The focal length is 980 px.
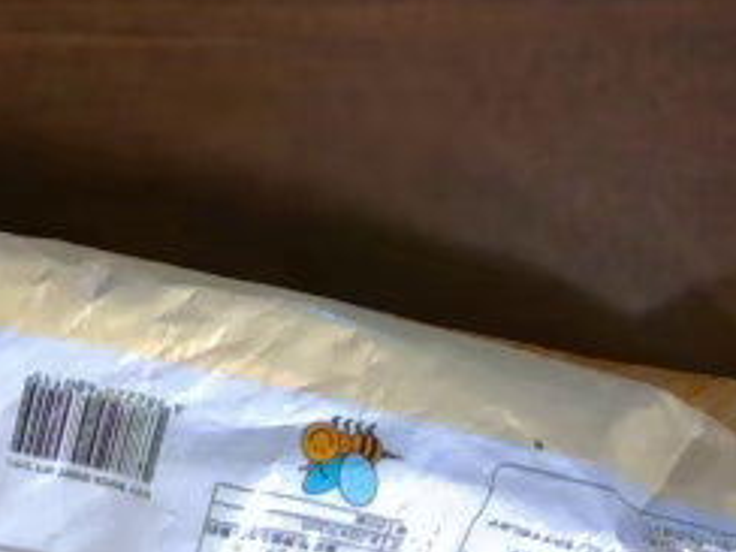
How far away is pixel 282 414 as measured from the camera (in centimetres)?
16.7

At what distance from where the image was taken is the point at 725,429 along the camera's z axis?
0.189m

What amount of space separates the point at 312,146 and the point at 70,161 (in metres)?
0.046

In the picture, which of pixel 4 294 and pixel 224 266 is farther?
pixel 224 266

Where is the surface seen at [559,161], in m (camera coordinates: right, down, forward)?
(0.035, -0.022, 0.201)

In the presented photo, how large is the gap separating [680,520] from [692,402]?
2.1 centimetres

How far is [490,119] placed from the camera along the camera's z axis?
195mm

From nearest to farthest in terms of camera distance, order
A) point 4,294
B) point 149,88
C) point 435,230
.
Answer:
point 4,294, point 149,88, point 435,230

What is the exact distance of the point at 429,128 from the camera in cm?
19.3

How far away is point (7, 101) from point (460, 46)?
0.085 metres

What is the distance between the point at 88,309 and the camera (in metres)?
0.155

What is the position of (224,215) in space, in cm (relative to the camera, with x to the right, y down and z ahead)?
(-2.8, -1.2, 18.9)

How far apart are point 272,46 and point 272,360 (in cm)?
5.9

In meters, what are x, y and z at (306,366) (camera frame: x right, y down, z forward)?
(-0.011, 0.015, 0.167)

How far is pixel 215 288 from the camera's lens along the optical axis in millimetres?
162

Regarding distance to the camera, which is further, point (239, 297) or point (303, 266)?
point (303, 266)

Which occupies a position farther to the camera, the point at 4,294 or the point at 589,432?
the point at 589,432

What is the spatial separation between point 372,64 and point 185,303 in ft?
0.195

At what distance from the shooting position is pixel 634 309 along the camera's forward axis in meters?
0.214

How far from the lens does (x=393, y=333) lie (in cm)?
17.1

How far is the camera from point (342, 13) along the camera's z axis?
7.21 inches

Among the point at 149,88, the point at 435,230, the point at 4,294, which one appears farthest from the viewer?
the point at 435,230
